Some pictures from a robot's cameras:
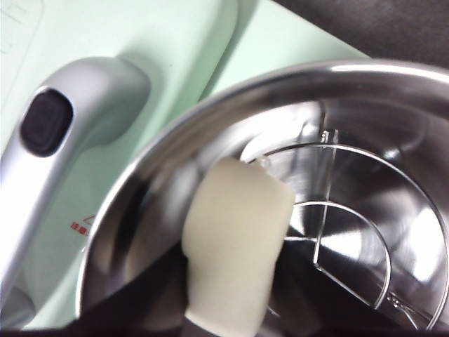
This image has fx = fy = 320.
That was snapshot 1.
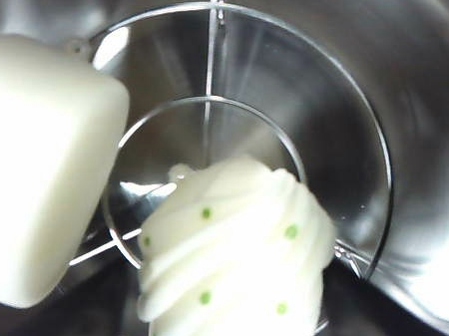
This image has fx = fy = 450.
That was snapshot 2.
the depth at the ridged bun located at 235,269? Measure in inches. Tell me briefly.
About 4.0 inches from the camera.
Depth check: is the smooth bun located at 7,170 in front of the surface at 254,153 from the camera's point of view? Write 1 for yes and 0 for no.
1
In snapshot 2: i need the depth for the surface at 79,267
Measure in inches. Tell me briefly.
About 5.5 inches.
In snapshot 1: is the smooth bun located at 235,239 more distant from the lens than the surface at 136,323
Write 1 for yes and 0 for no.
1
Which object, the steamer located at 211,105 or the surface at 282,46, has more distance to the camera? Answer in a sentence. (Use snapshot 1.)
The surface at 282,46 is farther.
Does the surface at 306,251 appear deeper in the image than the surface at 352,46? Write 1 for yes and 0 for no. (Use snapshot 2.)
0
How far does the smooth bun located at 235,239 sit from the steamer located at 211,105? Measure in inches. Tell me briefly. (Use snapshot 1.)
Best guess: 1.7 inches.
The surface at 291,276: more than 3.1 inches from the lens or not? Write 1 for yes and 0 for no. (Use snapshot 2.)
1
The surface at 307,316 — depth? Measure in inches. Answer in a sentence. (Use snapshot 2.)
I'd say 4.0 inches.
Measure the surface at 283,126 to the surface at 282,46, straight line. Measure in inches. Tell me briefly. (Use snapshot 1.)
Estimated: 2.0 inches.
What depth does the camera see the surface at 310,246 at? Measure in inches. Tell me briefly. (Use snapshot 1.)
Depth: 6.1 inches.
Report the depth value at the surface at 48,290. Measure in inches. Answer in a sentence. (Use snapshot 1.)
The camera is 6.1 inches from the surface at 48,290.
